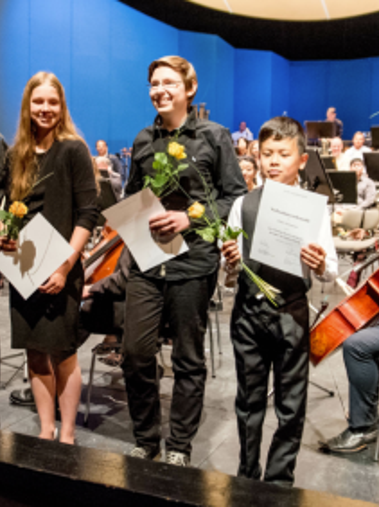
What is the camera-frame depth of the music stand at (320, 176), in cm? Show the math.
Edges: (311, 148), (329, 202)
Actual size across the view ≈ 47.4 cm
Size in pixels = sqrt((329 - 311)^2 + (202 - 148)^2) = 57 px
Focal length ≈ 620 px
Distance from the camera = focal length * actual size / size in pixels = 620 * 47.4 / 57 = 515.6 cm
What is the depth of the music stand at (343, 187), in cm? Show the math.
Edges: (342, 170), (342, 203)
Actual size across the view ≈ 31.9 cm
Size in pixels = 203 - 170 = 33 px
Distance from the camera = focal length * actual size / size in pixels = 620 * 31.9 / 33 = 599.3 cm
